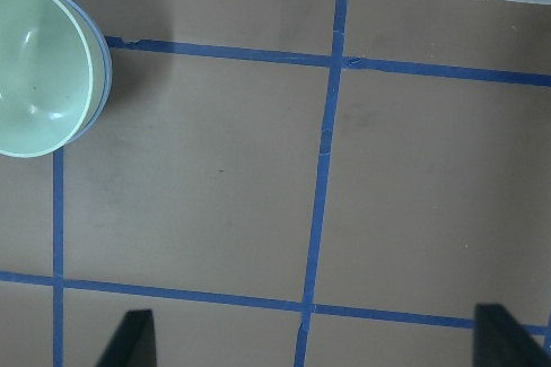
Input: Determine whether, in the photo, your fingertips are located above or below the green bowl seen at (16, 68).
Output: below
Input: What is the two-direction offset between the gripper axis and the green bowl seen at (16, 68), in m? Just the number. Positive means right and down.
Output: -0.244, -0.085
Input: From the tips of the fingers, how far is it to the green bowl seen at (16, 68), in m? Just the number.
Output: 0.412
